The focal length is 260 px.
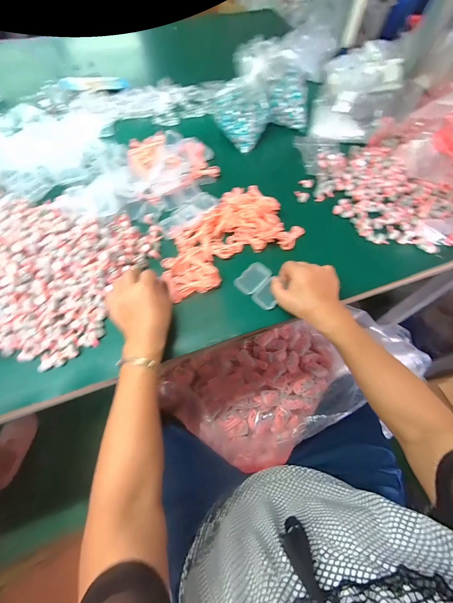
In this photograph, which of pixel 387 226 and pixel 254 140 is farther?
pixel 254 140

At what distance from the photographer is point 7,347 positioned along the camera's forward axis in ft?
1.249

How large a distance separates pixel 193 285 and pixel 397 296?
958mm

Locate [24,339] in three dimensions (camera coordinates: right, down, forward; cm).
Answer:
(-29.9, 5.6, 38.8)

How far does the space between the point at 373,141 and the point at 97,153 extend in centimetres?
59.2

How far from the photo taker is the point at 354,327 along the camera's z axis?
354 mm

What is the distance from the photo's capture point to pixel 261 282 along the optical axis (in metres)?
0.437

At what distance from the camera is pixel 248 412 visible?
68.5 cm

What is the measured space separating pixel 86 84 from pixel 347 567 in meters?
1.029

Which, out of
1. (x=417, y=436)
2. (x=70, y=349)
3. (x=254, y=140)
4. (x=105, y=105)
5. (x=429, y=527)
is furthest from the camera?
(x=105, y=105)

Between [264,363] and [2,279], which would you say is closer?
[2,279]

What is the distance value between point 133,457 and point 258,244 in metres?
0.367

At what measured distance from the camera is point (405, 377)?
1.109ft

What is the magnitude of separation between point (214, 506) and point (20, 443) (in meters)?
0.914

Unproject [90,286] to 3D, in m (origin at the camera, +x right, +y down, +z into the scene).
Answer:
(-0.218, -0.024, 0.419)

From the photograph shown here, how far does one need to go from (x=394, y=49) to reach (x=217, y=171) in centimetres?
60.1

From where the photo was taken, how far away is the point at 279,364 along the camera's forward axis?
692 mm

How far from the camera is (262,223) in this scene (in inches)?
18.83

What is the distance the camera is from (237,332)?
1.339 feet

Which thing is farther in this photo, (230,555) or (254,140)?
(254,140)

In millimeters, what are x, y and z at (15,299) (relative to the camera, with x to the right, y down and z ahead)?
(-315, -3, 391)

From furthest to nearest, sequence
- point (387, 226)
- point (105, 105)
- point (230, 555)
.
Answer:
point (105, 105), point (387, 226), point (230, 555)

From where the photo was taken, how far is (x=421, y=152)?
531mm
